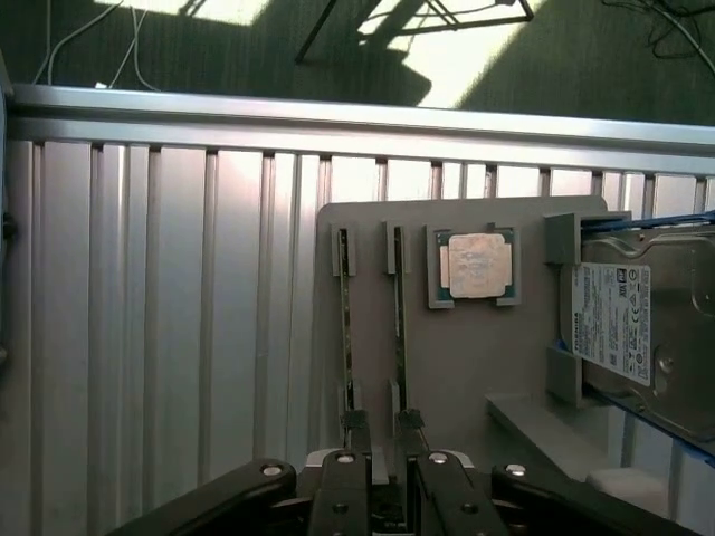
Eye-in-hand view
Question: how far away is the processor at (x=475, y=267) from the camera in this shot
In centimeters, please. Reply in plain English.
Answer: The distance from the camera to the processor at (x=475, y=267) is 30 cm.

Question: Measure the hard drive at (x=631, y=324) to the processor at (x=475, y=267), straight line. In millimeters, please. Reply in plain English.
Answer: The real-world distance between the hard drive at (x=631, y=324) and the processor at (x=475, y=267) is approximately 98 mm.

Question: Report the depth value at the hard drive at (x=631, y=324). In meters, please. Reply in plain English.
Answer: The hard drive at (x=631, y=324) is at a depth of 0.23 m.

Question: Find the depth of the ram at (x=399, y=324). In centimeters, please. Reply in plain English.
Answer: Along the camera's viewing axis, the ram at (x=399, y=324) is 30 cm out.

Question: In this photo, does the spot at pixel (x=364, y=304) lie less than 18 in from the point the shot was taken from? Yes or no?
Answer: Yes

